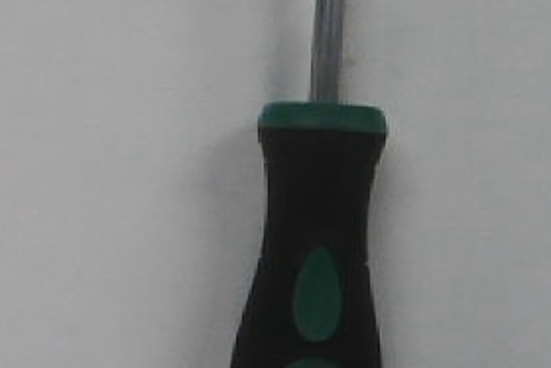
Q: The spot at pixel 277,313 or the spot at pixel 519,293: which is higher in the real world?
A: the spot at pixel 277,313
